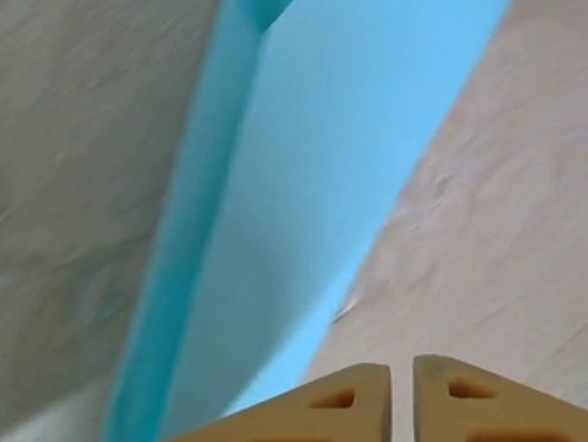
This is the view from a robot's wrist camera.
What is the depth value of the paper plane at 363,106, in centimetres? Tell me briefly.
=> 12 cm, roughly.
At what distance from the camera does pixel 229,360 appear, in centimetres? Tell me briefly.
=> Approximately 12 cm.
Estimate how far from the lens pixel 235,275 is. Report lengths in centimetres. Answer in a sentence.
=> The camera is 11 cm from pixel 235,275.
How much deeper does pixel 474,280 sit in the image than pixel 92,404, in centimetres? Tell me briefly.
=> by 5 cm
How much distance separates the camera from pixel 210,219, in centimetres? Tell me briefly.
=> Depth: 11 cm.
